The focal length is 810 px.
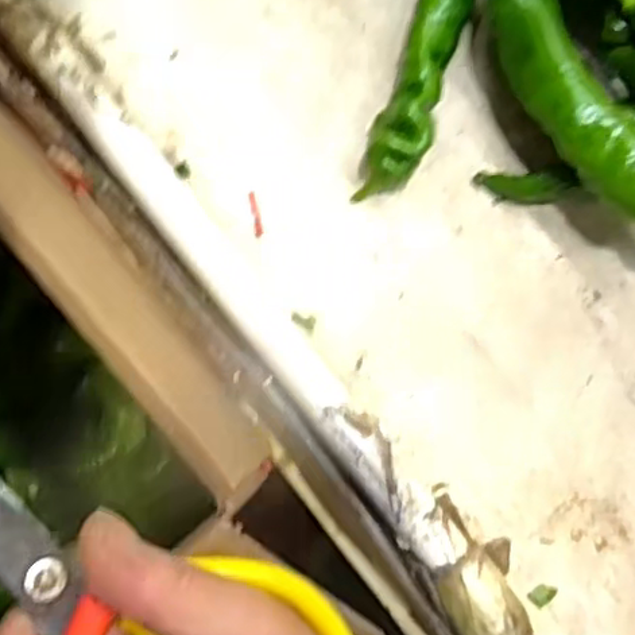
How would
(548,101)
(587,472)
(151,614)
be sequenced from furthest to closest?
(587,472)
(548,101)
(151,614)

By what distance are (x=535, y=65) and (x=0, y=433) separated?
1.190ft

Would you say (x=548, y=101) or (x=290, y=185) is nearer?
(x=548, y=101)

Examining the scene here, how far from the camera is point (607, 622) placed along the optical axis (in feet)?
1.364

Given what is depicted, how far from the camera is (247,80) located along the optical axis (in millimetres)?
451

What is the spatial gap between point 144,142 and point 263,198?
6.9 centimetres

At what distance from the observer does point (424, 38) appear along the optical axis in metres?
0.407

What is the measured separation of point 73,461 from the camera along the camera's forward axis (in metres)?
0.501

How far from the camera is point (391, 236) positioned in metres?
0.440

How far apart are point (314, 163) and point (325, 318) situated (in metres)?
0.086

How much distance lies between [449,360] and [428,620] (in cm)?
13.1

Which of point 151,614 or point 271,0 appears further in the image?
point 271,0

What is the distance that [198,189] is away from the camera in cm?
44.3

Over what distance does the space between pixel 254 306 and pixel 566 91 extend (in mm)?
190

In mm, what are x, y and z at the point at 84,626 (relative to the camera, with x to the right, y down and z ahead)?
(-63, 84, 231)

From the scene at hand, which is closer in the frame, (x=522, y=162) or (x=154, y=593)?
(x=154, y=593)

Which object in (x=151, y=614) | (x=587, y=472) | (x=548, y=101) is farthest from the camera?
(x=587, y=472)

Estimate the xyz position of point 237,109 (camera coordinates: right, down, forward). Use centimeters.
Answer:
(-4.4, -11.7, 45.0)

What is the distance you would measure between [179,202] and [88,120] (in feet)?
0.208

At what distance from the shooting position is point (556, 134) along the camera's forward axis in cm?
38.2

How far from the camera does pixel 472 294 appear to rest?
433mm

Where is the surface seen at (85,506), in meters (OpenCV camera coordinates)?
(-0.137, 0.111, 0.498)

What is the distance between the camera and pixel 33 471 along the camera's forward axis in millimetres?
493
